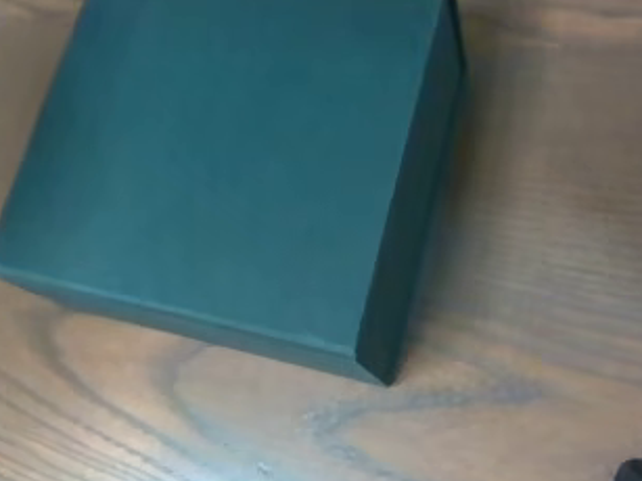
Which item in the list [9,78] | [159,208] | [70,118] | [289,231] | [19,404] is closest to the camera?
[289,231]

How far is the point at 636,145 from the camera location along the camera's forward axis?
344 mm

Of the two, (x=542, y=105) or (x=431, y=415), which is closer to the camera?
(x=431, y=415)

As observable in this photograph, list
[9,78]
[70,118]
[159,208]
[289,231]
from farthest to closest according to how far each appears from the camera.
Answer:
[9,78], [70,118], [159,208], [289,231]

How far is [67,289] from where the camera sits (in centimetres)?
31.5

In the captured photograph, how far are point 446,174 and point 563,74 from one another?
0.079m

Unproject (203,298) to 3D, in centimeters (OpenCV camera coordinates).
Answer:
(-5.1, 2.5, 29.1)

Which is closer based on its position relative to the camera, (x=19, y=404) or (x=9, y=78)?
(x=19, y=404)

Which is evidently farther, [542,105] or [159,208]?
[542,105]

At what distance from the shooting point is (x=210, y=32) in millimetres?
338

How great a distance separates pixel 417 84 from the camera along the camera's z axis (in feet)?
0.966

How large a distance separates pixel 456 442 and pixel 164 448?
6.11 inches

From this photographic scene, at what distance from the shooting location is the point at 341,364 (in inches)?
11.63

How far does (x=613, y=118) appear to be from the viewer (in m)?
0.352

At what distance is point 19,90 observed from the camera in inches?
19.07

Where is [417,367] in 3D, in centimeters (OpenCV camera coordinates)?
(4.7, 6.3, 33.8)

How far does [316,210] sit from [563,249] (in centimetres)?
12.9

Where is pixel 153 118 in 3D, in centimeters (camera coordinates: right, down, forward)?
(-8.3, -6.0, 33.0)

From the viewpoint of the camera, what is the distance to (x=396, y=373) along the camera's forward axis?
0.339 metres

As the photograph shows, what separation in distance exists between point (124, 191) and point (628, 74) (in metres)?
0.259

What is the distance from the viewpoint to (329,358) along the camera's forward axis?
11.45 inches

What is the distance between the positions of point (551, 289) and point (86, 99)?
0.252 metres

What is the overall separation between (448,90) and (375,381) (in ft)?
0.483
